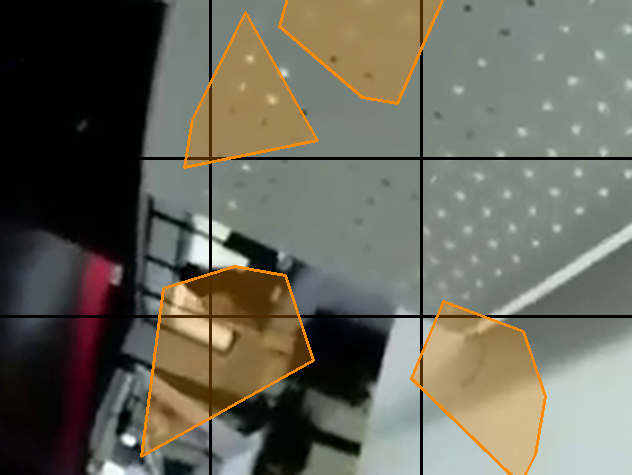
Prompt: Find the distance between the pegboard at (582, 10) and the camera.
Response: About 8.9 inches.

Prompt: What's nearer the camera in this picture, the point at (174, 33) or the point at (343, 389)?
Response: The nearer one is the point at (174, 33).

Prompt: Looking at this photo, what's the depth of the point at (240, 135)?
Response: Roughly 15.0 inches.

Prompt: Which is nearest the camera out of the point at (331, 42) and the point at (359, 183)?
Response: The point at (331, 42) sits closer.

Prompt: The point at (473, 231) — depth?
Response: Its depth is about 15.1 inches.

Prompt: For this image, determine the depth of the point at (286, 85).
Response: The camera is 13.1 inches from the point at (286, 85).

